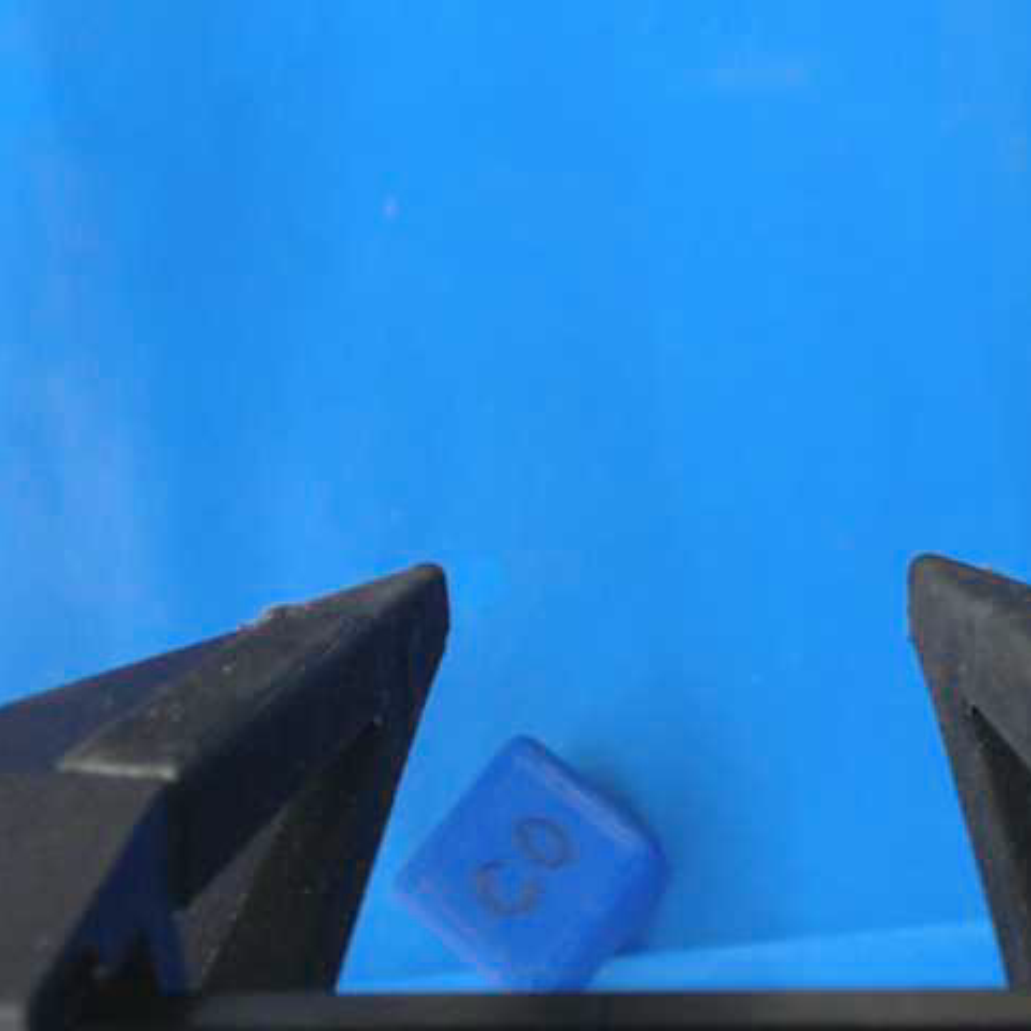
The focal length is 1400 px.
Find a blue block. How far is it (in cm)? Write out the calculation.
Location: (538, 879)
Edges: (454, 809), (620, 946)
Apparent size = √((620 − 454)² + (946 − 809)²) = 215 px
Actual size ≈ 4.4 cm
Distance from the camera = focal length × actual size ÷ apparent size = 1400 × 4.4 ÷ 215 = 28.7 cm
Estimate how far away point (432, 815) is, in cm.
31.2
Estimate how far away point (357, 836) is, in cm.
12.9
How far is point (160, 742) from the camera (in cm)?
9.6
